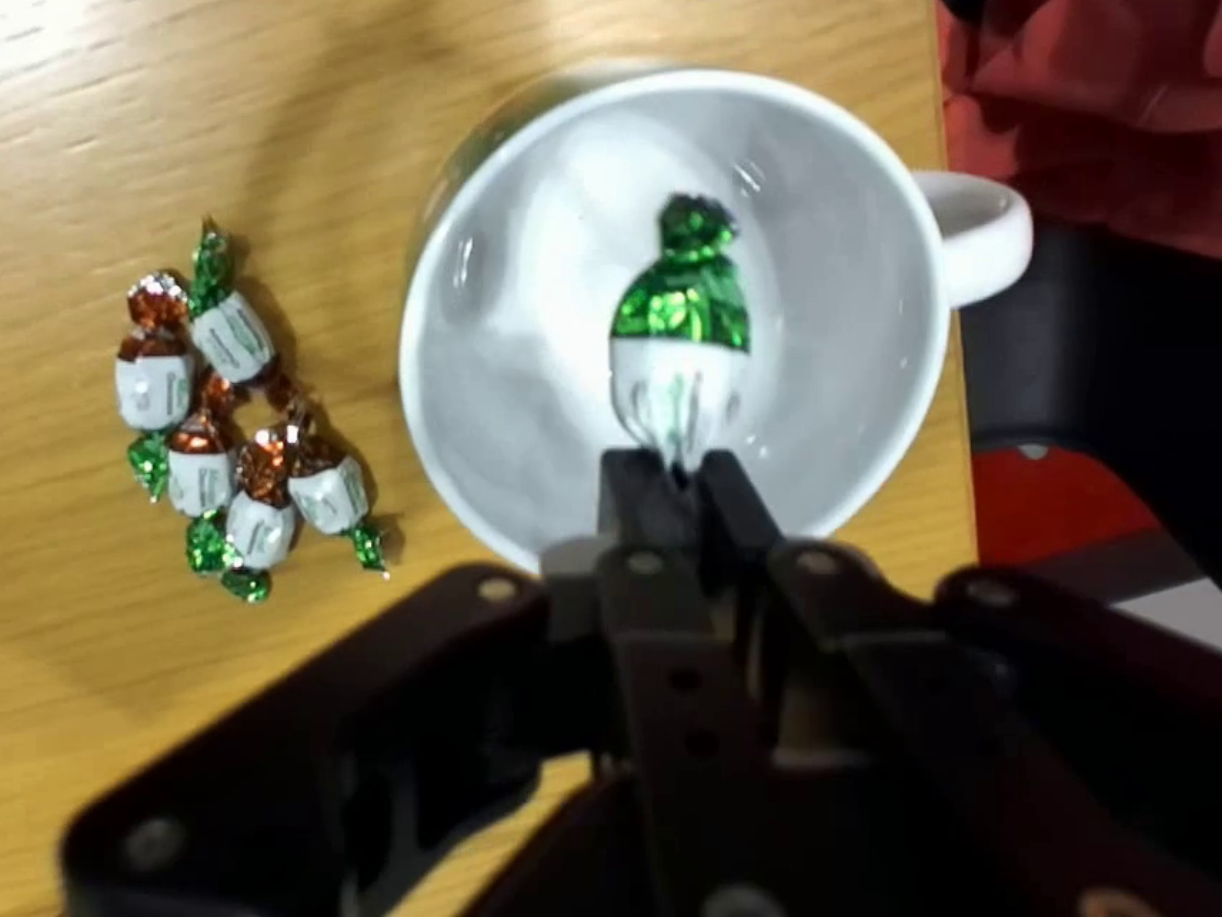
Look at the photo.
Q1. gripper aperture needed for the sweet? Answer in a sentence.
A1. My estimate is 2.4 centimetres.

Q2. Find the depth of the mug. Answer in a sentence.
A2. That's 27.1 centimetres.

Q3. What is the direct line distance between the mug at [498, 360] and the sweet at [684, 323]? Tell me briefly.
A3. About 10.1 centimetres apart.

